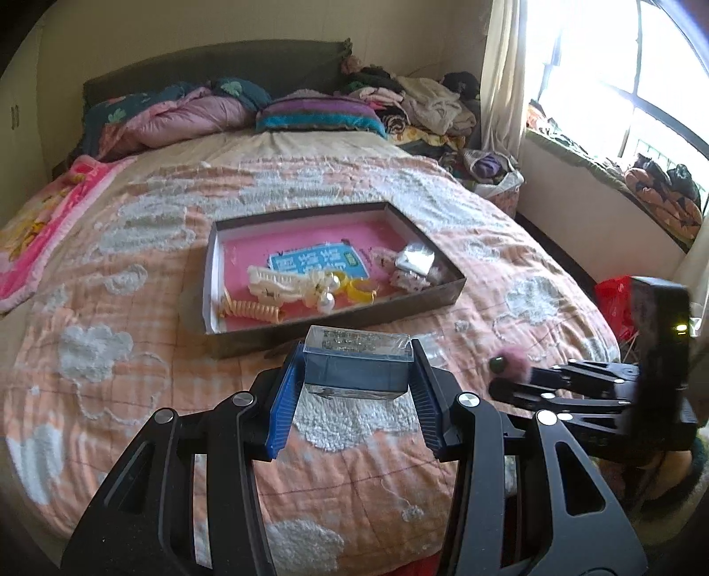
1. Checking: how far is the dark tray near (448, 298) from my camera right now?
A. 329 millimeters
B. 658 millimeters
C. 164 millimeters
A
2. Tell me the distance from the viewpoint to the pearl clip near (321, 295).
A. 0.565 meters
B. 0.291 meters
B
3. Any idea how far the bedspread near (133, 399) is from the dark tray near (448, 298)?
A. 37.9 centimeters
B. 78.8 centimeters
A
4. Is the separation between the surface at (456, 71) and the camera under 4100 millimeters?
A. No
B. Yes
B
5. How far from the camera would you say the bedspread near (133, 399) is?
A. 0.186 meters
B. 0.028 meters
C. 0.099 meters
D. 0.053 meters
A
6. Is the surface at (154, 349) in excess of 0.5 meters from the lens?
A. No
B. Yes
A
